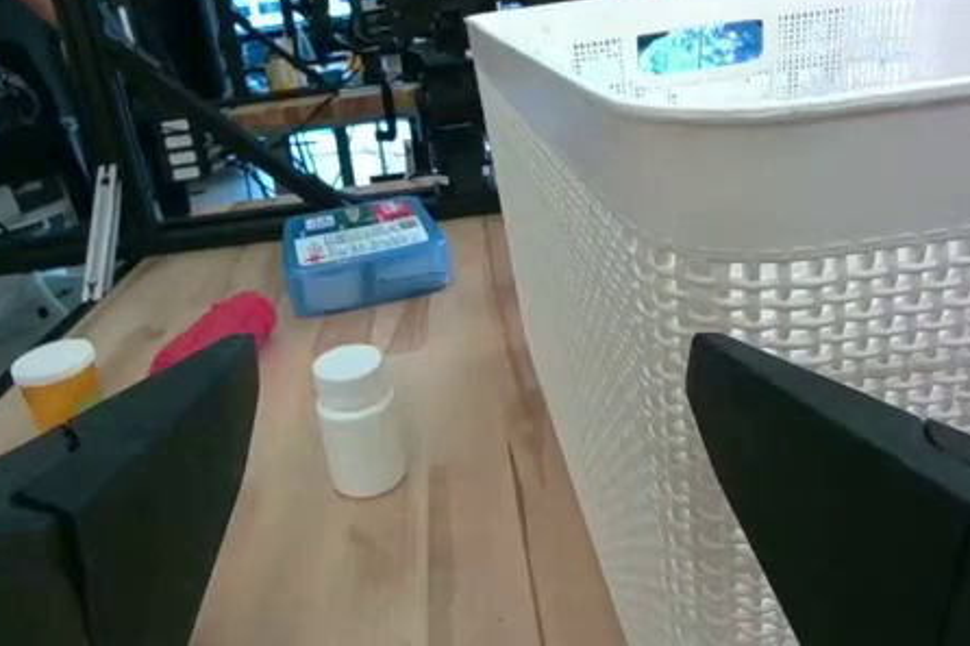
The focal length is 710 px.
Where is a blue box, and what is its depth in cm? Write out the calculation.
Position in the image: (368, 257)
Opposite edges: (286, 270), (444, 239)
Size in the image = √((444 - 286)² + (270 - 239)²) = 161 px
True size ≈ 13.2 cm
Depth = focal length × true size / size in the image = 710 × 13.2 / 161 = 58.2 cm
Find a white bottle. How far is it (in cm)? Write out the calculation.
Position in the image: (364, 442)
Opposite edges: (343, 346), (373, 497)
Size in the image = √((373 - 343)² + (497 - 346)²) = 154 px
True size ≈ 8.0 cm
Depth = focal length × true size / size in the image = 710 × 8.0 / 154 = 36.9 cm
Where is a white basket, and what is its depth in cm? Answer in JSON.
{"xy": [842, 201], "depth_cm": 11.1}
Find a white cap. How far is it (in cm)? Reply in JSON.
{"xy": [59, 359], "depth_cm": 42.0}
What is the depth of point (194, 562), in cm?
8.3
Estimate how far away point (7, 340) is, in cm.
281.3
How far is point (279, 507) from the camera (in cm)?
36.9
